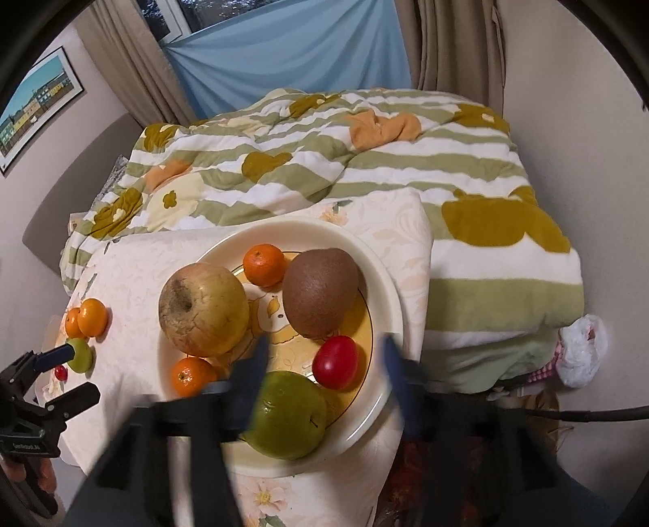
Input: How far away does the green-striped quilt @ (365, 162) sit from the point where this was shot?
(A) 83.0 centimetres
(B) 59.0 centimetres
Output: B
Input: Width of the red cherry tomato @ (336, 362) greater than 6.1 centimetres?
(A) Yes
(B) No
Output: B
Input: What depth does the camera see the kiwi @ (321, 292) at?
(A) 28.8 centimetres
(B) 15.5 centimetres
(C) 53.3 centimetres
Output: B
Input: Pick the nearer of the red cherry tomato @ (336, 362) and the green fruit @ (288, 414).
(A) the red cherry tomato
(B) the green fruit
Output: B
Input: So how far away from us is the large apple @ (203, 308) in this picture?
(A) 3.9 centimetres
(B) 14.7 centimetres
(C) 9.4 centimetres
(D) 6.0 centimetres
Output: B
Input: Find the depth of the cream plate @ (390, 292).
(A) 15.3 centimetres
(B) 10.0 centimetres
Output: A
